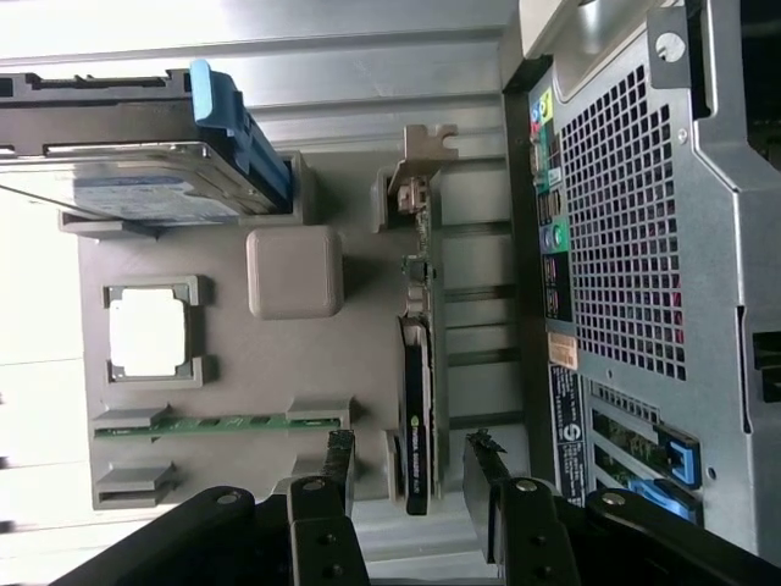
(1) how wide would u say the square grey block at pixel (294, 263) is
(in cm)
Solution: 2.9 cm
(2) depth from camera for the square grey block at pixel (294, 263)
(in cm)
Solution: 15.0 cm
